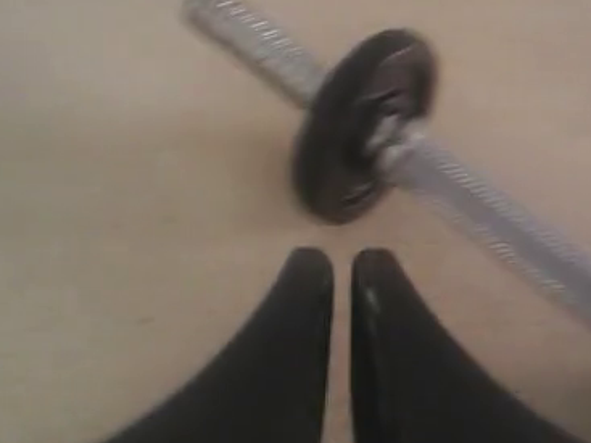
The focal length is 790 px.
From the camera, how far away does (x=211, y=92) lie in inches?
15.30

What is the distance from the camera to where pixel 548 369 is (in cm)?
33.5

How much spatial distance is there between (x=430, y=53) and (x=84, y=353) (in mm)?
175

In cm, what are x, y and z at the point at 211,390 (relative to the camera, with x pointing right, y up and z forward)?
(-0.8, -1.7, 8.3)

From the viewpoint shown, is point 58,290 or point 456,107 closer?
point 58,290

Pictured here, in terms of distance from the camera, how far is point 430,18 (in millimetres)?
432

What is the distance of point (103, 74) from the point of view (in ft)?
1.269

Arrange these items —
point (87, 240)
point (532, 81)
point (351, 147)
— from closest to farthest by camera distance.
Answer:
point (351, 147), point (87, 240), point (532, 81)

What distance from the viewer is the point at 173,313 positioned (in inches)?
13.06

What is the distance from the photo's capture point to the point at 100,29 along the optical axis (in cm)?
40.1

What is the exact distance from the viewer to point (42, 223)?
345mm

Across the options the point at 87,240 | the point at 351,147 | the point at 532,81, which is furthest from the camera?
the point at 532,81

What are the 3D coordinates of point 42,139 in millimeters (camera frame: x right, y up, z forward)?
(-113, 38, 366)

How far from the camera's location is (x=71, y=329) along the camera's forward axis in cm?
32.5

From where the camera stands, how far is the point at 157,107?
381 millimetres

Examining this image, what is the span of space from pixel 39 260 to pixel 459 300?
176 mm

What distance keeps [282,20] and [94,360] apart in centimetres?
19.9

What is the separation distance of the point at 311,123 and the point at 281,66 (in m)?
0.128

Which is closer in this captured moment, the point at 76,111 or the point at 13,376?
the point at 13,376

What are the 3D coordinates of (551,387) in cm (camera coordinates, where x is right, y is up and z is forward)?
(10.5, -6.8, 33.1)

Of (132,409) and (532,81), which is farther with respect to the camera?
(532,81)

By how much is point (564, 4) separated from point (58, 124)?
29.2cm

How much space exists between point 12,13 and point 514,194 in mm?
263
